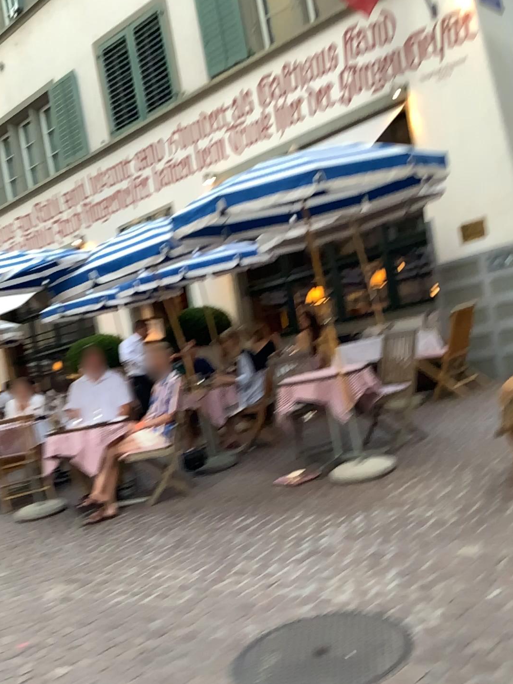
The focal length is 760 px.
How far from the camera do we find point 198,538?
483 centimetres

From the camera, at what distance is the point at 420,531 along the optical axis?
4093mm

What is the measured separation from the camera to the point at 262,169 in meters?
4.85

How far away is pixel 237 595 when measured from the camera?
3.71 m

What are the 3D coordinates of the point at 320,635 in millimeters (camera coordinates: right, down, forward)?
(259, 1192, 3069)

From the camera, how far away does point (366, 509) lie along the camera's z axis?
4.68 m

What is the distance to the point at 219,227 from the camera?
4.73 m

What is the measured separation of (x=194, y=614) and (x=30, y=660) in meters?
0.79

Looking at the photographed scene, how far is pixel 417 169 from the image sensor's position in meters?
4.62

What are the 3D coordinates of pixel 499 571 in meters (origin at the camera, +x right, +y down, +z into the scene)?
(1.06, 1.00, 3.33)

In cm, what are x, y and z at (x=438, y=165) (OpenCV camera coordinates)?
(111, -108, 479)

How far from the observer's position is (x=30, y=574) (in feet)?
15.7

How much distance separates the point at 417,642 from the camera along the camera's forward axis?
2.84 m
